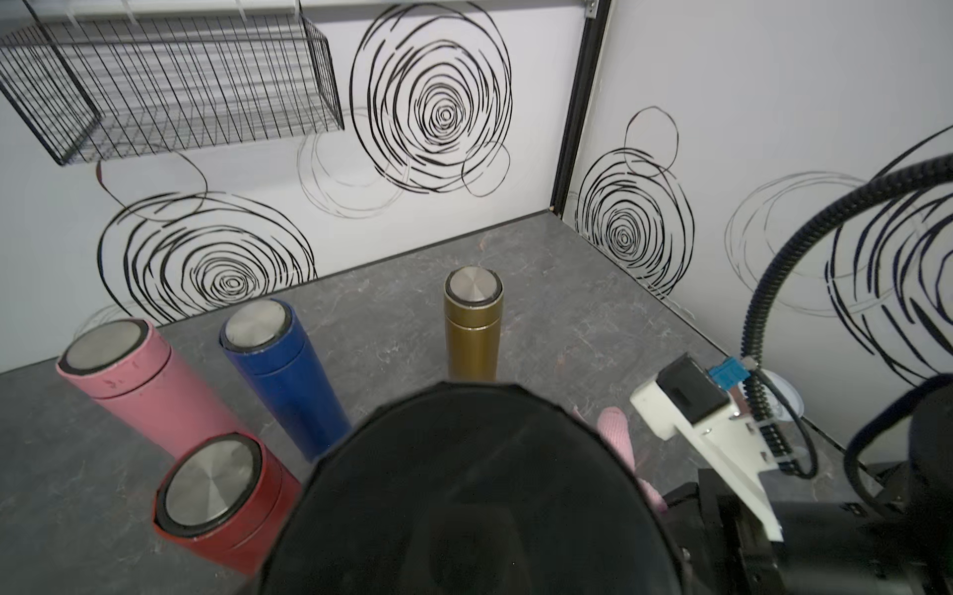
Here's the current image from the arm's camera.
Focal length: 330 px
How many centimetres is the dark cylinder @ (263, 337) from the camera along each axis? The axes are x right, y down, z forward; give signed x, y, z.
[-18.4, 3.0, 29.1]
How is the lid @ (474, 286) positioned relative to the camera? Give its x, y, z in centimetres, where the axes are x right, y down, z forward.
[0.1, -1.4, 34.0]
